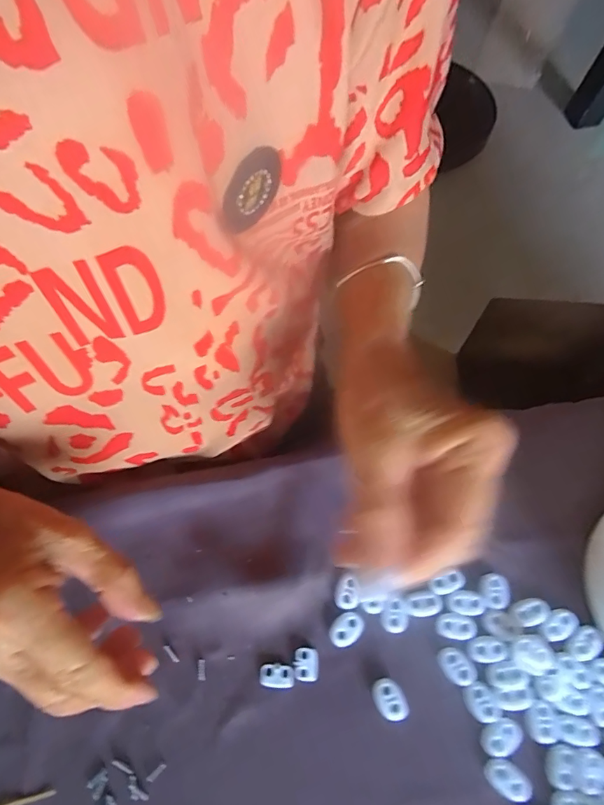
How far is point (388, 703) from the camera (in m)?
0.257
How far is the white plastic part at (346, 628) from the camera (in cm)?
27.5
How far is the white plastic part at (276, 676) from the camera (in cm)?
26.6
